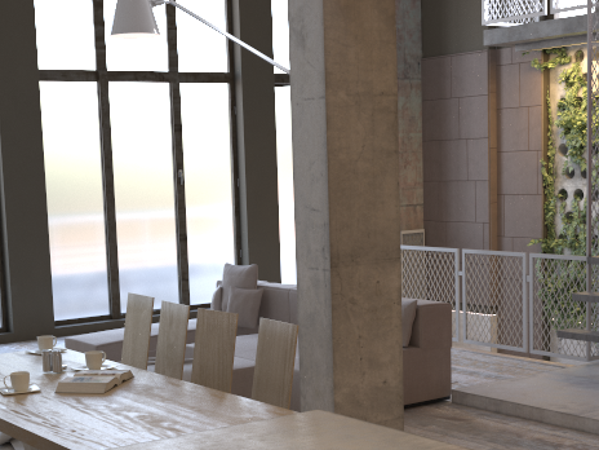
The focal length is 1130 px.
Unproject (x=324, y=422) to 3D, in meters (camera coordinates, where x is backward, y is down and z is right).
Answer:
(-4.35, 0.77, 0.10)

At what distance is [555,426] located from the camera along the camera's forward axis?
7977 mm

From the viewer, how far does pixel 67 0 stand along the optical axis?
1327 cm

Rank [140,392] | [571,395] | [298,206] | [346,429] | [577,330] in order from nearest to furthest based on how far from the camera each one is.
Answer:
[346,429] → [140,392] → [298,206] → [571,395] → [577,330]

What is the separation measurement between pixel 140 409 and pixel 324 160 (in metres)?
2.09

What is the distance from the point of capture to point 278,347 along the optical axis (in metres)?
5.24

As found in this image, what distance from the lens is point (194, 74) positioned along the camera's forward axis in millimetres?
14235

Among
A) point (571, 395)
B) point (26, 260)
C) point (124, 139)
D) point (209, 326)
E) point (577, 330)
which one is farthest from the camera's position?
point (124, 139)

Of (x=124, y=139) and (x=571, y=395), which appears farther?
(x=124, y=139)

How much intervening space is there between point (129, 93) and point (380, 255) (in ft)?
25.5

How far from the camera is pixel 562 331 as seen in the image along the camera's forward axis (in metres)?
9.40

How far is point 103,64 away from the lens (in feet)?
44.3

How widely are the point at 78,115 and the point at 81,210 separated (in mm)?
1098

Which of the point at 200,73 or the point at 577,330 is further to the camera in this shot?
the point at 200,73

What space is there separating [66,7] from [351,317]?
26.2 feet

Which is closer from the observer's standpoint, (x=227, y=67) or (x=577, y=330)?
(x=577, y=330)

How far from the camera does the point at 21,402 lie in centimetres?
508

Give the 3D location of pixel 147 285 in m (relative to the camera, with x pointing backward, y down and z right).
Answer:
(-13.94, 0.75, -1.88)

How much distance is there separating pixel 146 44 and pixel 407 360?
671 centimetres

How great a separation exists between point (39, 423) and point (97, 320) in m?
8.98

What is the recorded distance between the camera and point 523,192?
13.3m

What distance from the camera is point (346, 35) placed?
6426 mm

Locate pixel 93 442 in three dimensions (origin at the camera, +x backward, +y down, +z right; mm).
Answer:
(-4282, 836, -792)
